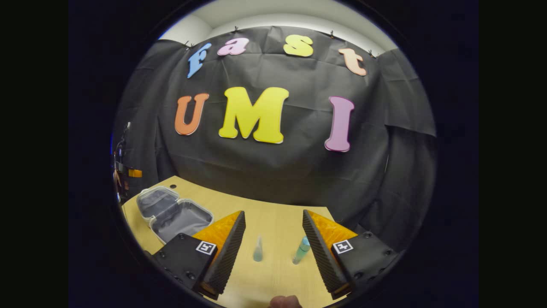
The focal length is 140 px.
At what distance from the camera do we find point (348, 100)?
0.594m

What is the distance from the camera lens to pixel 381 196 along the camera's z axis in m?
0.713

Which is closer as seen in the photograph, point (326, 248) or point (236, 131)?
point (326, 248)

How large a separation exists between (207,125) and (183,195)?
491 mm

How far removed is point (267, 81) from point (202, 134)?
51.6cm

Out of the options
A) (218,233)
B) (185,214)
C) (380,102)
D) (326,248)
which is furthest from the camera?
(380,102)

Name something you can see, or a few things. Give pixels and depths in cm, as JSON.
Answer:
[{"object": "tabletop", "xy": [277, 222], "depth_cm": 56.3}]

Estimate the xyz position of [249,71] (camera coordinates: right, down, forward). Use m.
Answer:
(-0.149, -0.561, 0.617)

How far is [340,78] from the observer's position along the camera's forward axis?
1.924ft

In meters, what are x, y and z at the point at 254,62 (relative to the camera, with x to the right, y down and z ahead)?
(-0.126, -0.639, 0.607)

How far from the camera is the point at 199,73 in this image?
66.8cm

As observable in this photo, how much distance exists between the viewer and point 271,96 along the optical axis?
63.0 centimetres

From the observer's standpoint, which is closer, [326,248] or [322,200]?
[326,248]

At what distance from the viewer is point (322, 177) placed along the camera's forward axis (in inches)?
27.48

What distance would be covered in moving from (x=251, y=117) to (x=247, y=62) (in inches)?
16.71

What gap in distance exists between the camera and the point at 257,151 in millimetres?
677

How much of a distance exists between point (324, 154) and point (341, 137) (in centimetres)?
13.3

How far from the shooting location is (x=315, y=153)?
2.156 ft
